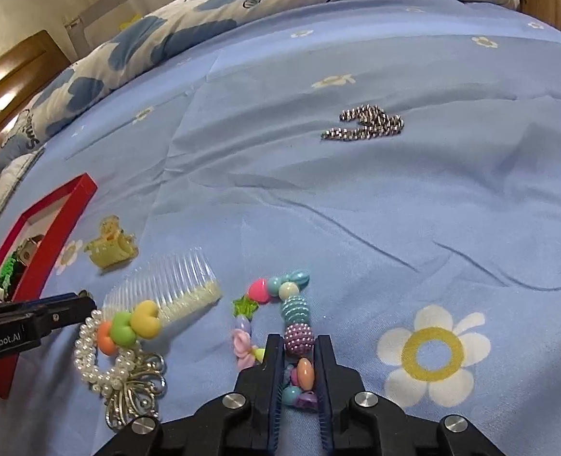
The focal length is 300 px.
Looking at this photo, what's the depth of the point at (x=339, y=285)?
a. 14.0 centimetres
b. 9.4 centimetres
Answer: a
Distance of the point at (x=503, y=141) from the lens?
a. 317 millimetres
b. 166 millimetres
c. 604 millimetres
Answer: b
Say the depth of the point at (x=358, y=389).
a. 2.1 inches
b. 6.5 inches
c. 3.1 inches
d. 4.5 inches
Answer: c
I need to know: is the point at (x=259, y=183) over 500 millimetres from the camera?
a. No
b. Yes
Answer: a
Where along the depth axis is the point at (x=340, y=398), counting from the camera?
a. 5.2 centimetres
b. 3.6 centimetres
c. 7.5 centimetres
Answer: c
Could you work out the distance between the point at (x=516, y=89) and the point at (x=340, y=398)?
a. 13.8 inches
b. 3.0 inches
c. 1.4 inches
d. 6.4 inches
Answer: a
